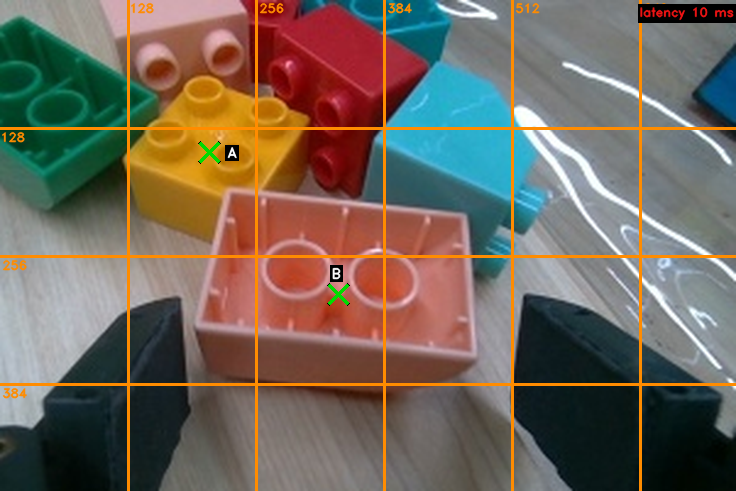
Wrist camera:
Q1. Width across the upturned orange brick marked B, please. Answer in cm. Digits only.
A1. 4.3

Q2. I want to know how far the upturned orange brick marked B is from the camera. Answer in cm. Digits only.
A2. 9.7

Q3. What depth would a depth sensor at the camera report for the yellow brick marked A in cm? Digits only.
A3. 11.6

